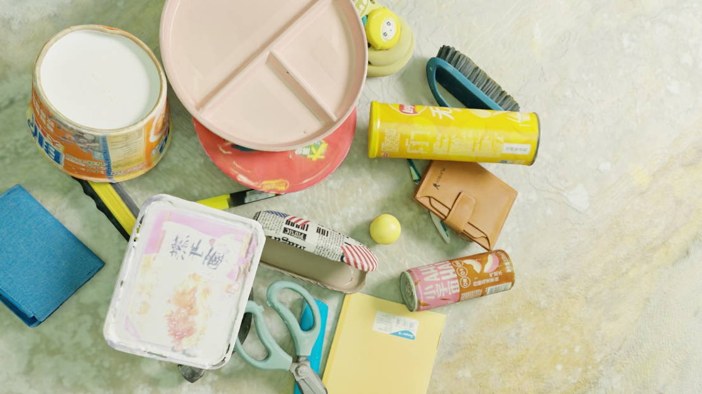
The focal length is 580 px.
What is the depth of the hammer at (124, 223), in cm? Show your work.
Opposite edges: (79, 178), (190, 382)
True span across the view ≈ 27.6 cm
Span in pixels = √((190 − 79)² + (382 − 178)²) = 232 px
Depth = focal length × true span ÷ span in pixels = 580 × 27.6 ÷ 232 = 69.0 cm
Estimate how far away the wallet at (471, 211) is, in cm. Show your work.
Opposite edges: (423, 172), (506, 219)
True span across the view ≈ 12.9 cm
Span in pixels = √((506 − 423)² + (219 − 172)²) = 95 px
Depth = focal length × true span ÷ span in pixels = 580 × 12.9 ÷ 95 = 78.8 cm
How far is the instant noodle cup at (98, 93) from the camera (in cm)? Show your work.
Opposite edges: (98, 25), (99, 182)
True span across the view ≈ 16.9 cm
Span in pixels = √((99 − 98)² + (182 − 25)²) = 157 px
Depth = focal length × true span ÷ span in pixels = 580 × 16.9 ÷ 157 = 62.4 cm
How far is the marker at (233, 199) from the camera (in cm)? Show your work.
Opposite edges: (196, 202), (280, 194)
True span across the view ≈ 10.5 cm
Span in pixels = √((280 − 196)² + (202 − 194)²) = 84 px
Depth = focal length × true span ÷ span in pixels = 580 × 10.5 ÷ 84 = 72.5 cm
